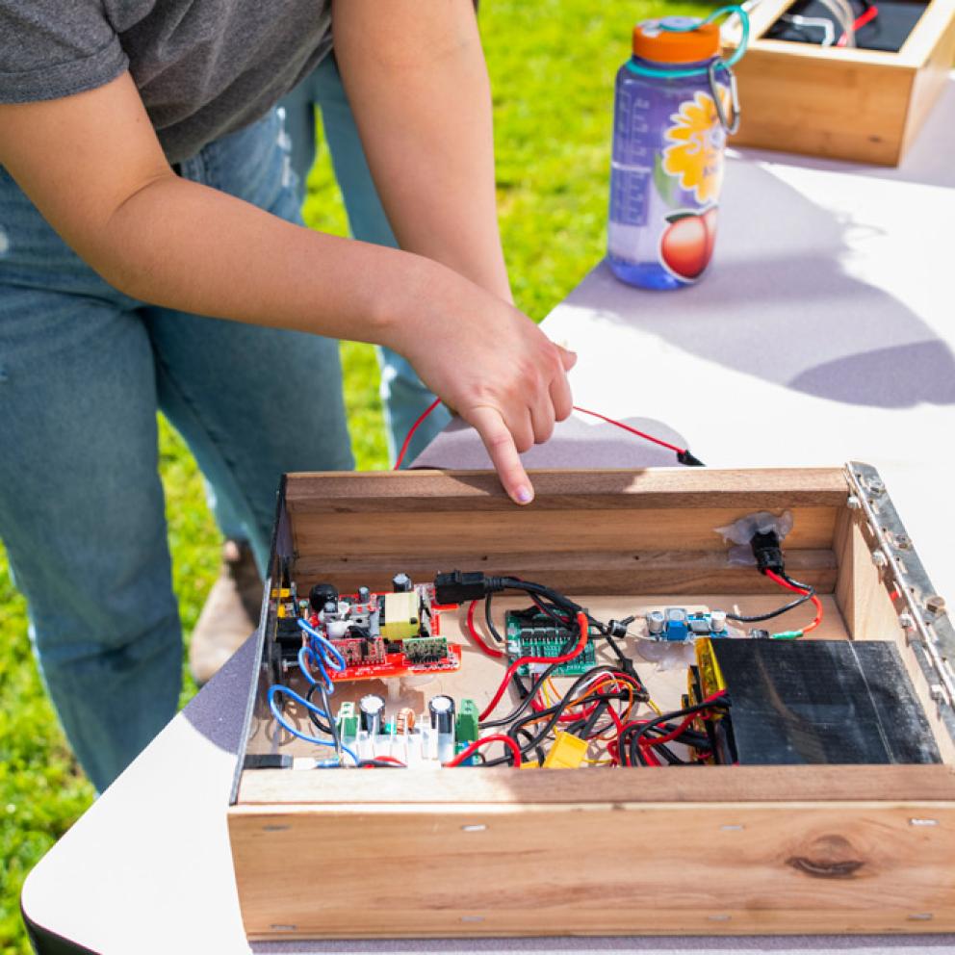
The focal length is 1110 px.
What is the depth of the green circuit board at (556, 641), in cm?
86.5
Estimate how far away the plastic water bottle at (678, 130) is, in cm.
120.9
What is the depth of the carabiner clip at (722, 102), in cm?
120.8
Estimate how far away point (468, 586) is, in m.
0.879
